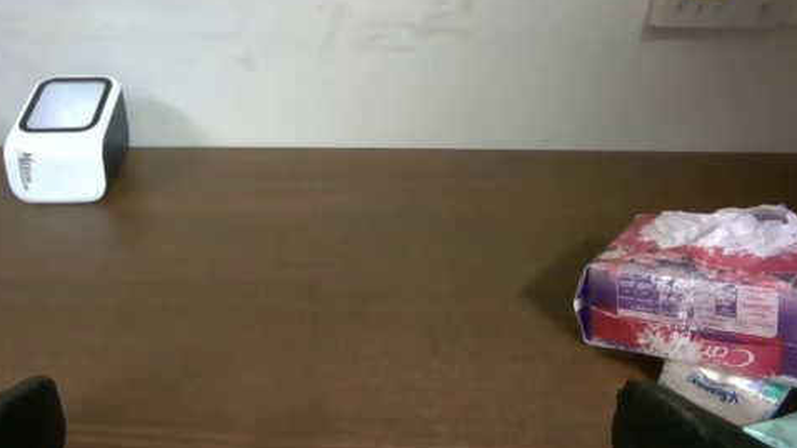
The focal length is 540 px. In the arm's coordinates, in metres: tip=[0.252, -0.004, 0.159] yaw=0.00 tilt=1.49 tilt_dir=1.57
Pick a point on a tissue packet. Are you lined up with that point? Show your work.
Tissue packet: pixel (744, 400)
Where the gripper would land if lowered vertically: below the image
Offset right in the image ≈ 0.217 m
Offset up in the image ≈ 0.133 m
Image right, in the arm's axes = (cos(yaw), sin(yaw)) = (cos(0.00), sin(0.00)) = (1.000, 0.000)
Image up, in the arm's axes = (-sin(yaw), cos(yaw)) = (0.000, 1.000)
Move = offset right × image right + offset up × image up = 0.217 × (1.000, 0.000) + 0.133 × (0.000, 1.000) = (0.217, 0.133) m
Goal = tip + move = (0.252, -0.004) + (0.217, 0.133) = (0.469, 0.129) m
Length of the move = √(0.217² + 0.133²) = 0.255 m
Lined up (within 0.02 m)? 0.255 ≥ 0.02, so no
